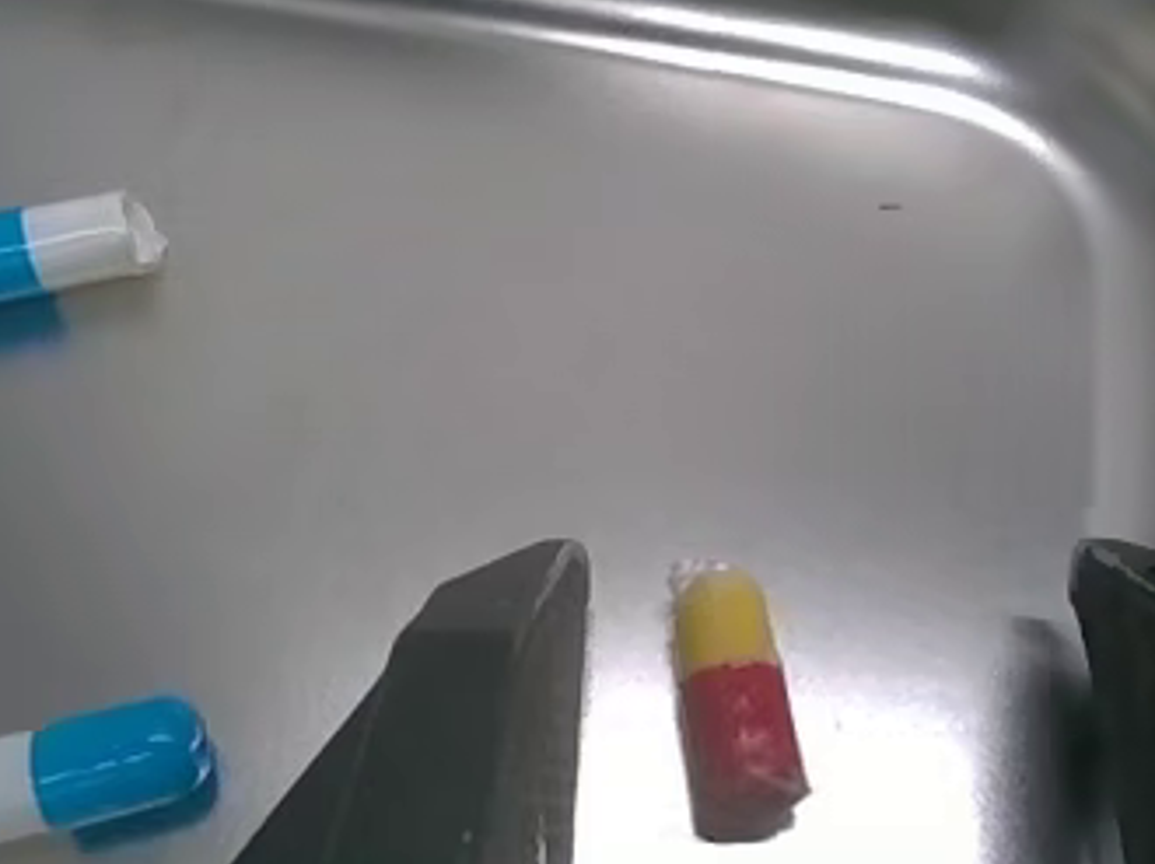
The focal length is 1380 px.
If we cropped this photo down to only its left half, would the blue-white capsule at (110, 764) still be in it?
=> Yes.
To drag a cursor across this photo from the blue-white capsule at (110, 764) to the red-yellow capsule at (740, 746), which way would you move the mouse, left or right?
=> Right.
